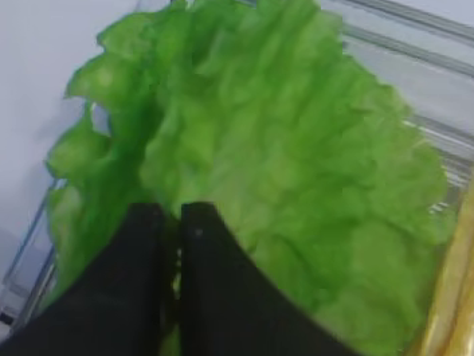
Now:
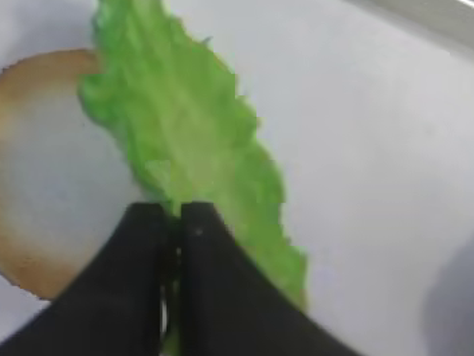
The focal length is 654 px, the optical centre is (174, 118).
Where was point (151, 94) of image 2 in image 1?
moved
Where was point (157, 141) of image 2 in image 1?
moved
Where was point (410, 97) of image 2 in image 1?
out of view
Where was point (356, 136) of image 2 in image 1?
out of view
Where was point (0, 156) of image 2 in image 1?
out of view
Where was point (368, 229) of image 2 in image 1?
out of view
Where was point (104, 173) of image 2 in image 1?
out of view
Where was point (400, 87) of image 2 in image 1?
out of view
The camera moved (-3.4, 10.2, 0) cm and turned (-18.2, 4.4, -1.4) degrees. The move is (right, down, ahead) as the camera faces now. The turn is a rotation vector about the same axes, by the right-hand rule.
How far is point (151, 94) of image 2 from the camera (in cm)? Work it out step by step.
Same point in image 1: it moved, so can't triangulate
Depth ≈ 15.6 cm
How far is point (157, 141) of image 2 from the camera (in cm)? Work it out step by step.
Same point in image 1: it moved, so can't triangulate
Depth ≈ 15.2 cm
